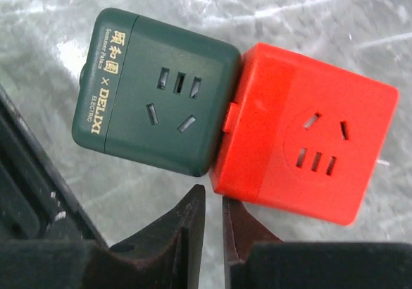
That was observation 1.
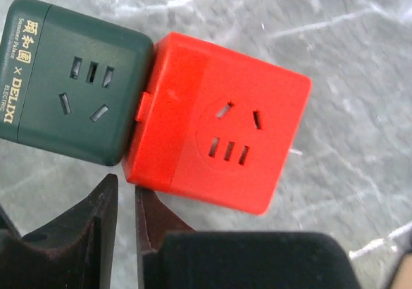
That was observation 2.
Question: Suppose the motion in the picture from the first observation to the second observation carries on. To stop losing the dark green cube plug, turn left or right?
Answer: left

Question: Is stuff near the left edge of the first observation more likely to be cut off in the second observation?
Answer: yes

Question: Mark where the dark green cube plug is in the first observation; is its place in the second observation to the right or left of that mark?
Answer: left

